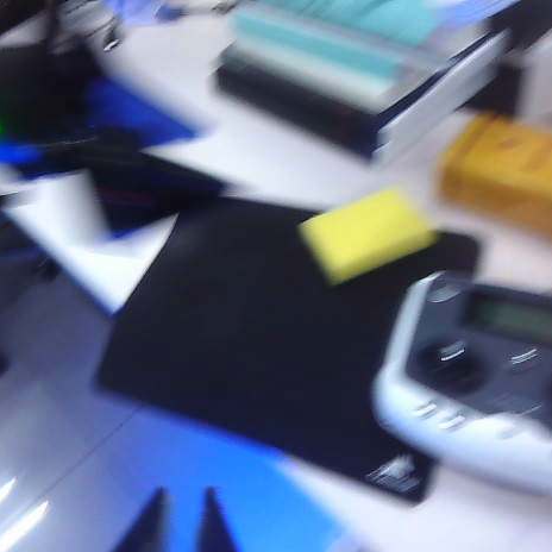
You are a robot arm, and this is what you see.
Operator: If the gripper were to line up with the sponge at [361, 237], would it shift left or right?
Robot: right
Operator: Tell me the along-axis distance from the gripper's tips to the sponge at [361, 237]. (in m) Number only.
Robot: 0.395
